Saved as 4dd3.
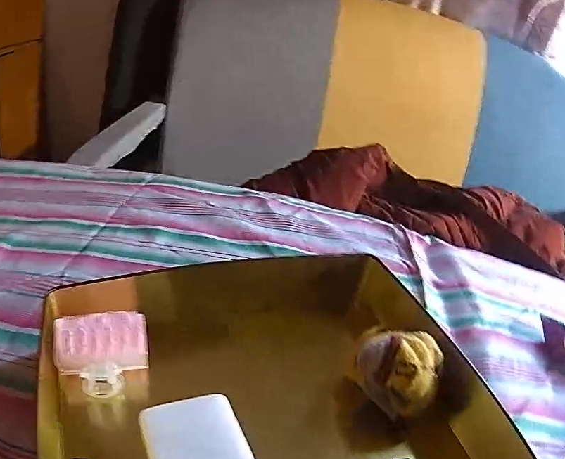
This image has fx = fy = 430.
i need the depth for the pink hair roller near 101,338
Roughly 27.3 cm from the viewpoint.
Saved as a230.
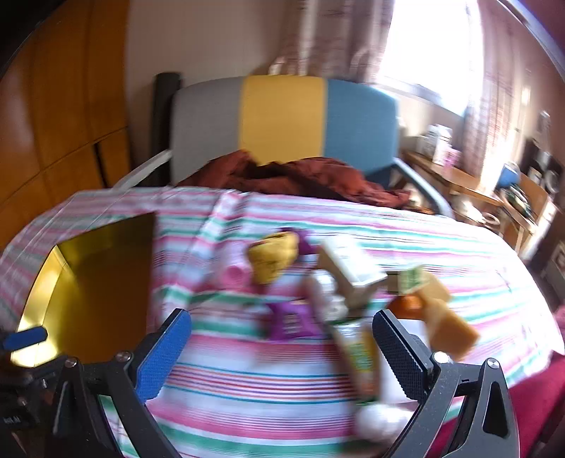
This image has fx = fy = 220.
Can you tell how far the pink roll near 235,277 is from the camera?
Approximately 26.2 cm.
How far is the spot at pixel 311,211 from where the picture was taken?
45.5 cm, roughly.
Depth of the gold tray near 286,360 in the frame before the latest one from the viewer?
About 32.2 cm from the camera.
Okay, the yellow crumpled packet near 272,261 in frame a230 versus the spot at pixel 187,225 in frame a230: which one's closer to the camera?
The yellow crumpled packet near 272,261 in frame a230, it seems.
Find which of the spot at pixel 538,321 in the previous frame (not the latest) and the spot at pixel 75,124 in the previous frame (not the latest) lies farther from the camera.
The spot at pixel 75,124 in the previous frame (not the latest) is the farther one.
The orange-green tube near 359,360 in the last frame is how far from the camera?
Somewhere near 19.4 cm.
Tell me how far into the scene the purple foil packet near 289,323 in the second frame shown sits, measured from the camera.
Depth: 22.0 cm.
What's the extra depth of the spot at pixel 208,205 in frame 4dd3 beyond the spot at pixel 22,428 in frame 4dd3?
30.2 cm.
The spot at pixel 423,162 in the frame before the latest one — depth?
The depth is 104.8 cm.
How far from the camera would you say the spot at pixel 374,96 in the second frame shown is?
78.7 cm or so.
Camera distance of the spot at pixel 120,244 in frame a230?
Maybe 33.9 cm.
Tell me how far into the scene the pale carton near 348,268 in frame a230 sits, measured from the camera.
26.1 cm from the camera.
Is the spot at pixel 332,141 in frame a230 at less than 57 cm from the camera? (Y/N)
N
